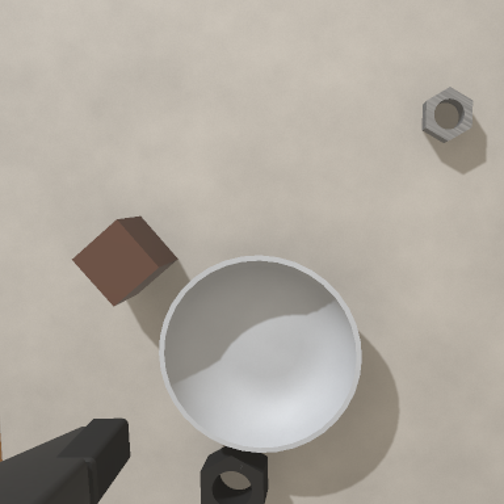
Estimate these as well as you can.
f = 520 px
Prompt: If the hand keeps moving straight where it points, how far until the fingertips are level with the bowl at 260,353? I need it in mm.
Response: 218 mm

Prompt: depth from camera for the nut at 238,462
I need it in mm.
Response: 311 mm

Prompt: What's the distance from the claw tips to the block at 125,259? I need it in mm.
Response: 225 mm

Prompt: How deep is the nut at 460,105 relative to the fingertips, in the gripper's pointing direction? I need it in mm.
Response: 212 mm

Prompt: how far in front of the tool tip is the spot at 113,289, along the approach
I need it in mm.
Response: 191 mm

